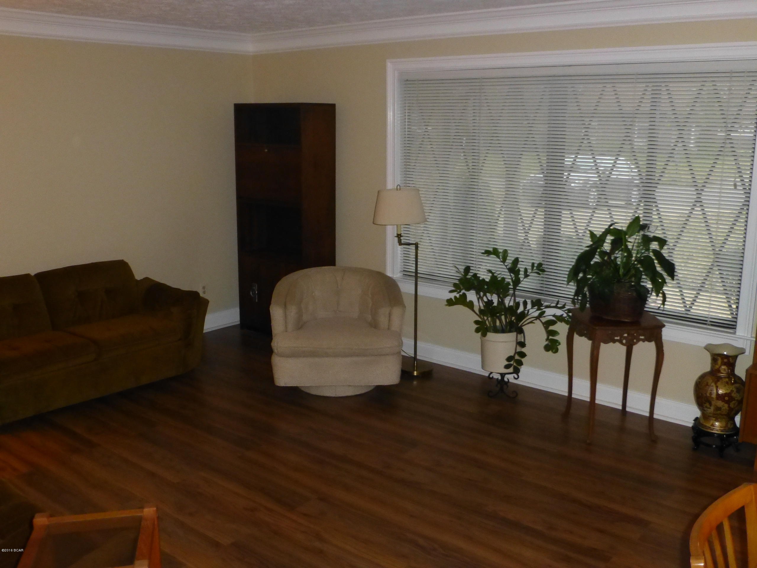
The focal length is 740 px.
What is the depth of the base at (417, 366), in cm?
532.5
